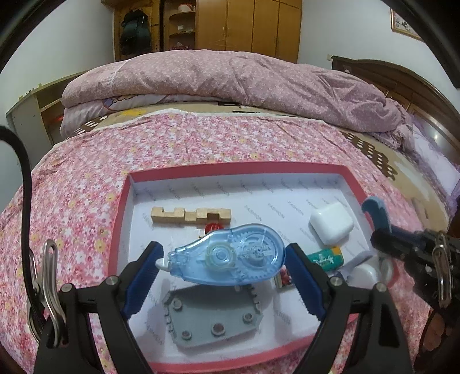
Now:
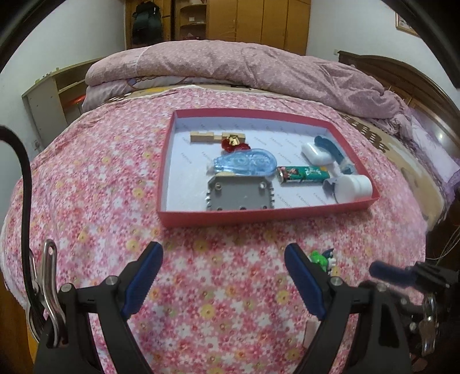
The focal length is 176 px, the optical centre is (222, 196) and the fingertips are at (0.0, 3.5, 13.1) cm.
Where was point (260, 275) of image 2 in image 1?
out of view
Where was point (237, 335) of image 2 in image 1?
out of view
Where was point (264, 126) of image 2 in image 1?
[259, 182]
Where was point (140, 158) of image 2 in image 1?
[92, 249]
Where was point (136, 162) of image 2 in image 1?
[88, 256]
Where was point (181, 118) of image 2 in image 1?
[140, 182]
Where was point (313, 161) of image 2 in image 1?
[324, 239]
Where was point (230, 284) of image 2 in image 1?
out of view
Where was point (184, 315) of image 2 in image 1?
out of view
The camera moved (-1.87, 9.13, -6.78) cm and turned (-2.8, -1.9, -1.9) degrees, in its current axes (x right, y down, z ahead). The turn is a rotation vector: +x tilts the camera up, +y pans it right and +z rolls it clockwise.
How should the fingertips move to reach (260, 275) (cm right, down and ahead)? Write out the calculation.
Same point in image 1: out of view, so can't triangulate
Depth by eye ≈ 14.4 cm
Right of the camera ≈ 3.3 cm
Down from the camera ≈ 7.1 cm
Offset = (right, down, depth) - fingertips = (3.3, 7.1, 14.4) - (0.0, 3.5, 13.1) = (3.3, 3.6, 1.3) cm
Would closing now pinch that exact spot? no
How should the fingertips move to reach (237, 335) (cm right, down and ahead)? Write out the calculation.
Same point in image 1: out of view, so can't triangulate
Depth by eye ≈ 11.2 cm
Right of the camera ≈ 1.3 cm
Down from the camera ≈ 11.5 cm
Offset = (right, down, depth) - fingertips = (1.3, 11.5, 11.2) - (0.0, 3.5, 13.1) = (1.3, 8.0, -1.9) cm
Would closing now pinch that exact spot? no
